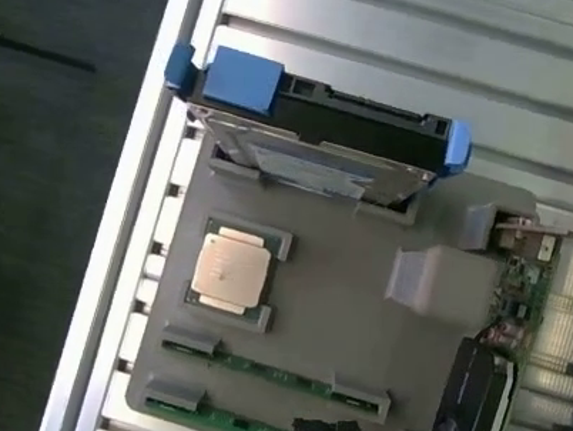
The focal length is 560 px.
Compute the depth of the grey holder near 331,311 in camera coordinates.
(A) 10.6 centimetres
(B) 5.8 centimetres
(C) 19.4 centimetres
(D) 35.4 centimetres
Answer:
D
Compute the depth of the ram near 218,420 in camera coordinates.
(A) 33.7 centimetres
(B) 70.5 centimetres
Answer:
A
Compute the depth of the tabletop near 488,12 in camera coordinates.
(A) 82.1 centimetres
(B) 37.4 centimetres
(C) 180.5 centimetres
Answer:
B
Compute the depth of the point at 27,400 in camera coordinates.
(A) 174.3 centimetres
(B) 121.4 centimetres
Answer:
B
Compute the depth of the point at 421,237 in camera coordinates.
(A) 21.6 centimetres
(B) 96.3 centimetres
(C) 35.6 centimetres
(D) 58.5 centimetres
Answer:
C
Compute the depth of the point at 2,134 in camera coordinates.
(A) 250.5 centimetres
(B) 490.7 centimetres
(C) 127.9 centimetres
(D) 961.3 centimetres
Answer:
C
Tell me whether the point at 46,34 is closer to the camera than the point at 117,344.
(A) Yes
(B) No
Answer:
B
